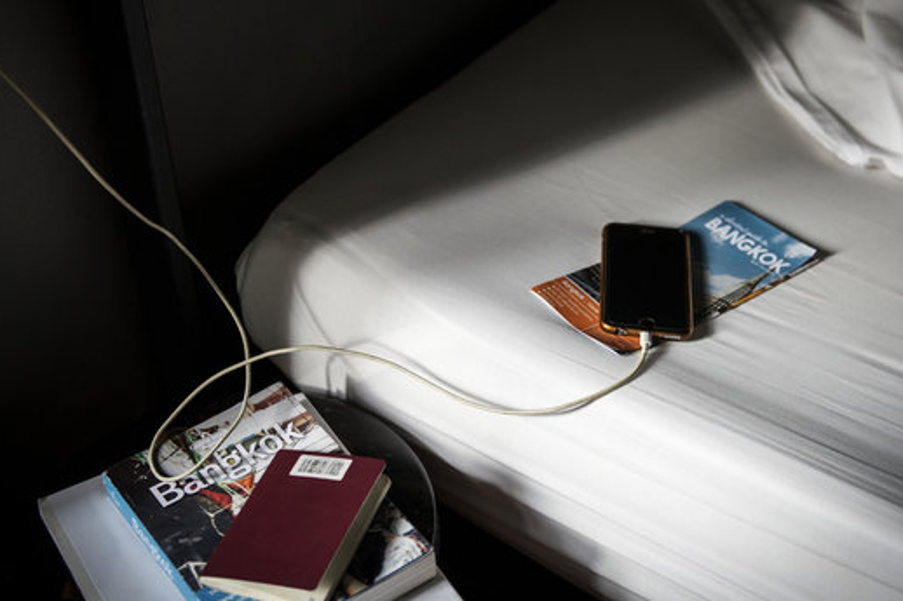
The camera is separated from the barcode on book located at (319, 467) by 0.830 meters.
The range from the camera to the maroon book located at (298, 528) is 0.797 meters.
In camera coordinates, the travel guide book located at (717, 270) has a depth of 0.927 meters.
Weighing the surface at (869, 253) against the surface at (806, 537) for camera distance, the nearer is the surface at (806, 537).
The camera sees the smartphone located at (647, 281) at a depth of 0.898 meters.
The z-distance from the camera to the surface at (844, 471) is 0.787 meters.
The 3D distance between the travel guide book located at (717, 270) and the smartphone located at (647, 281) comes to 0.070 meters.
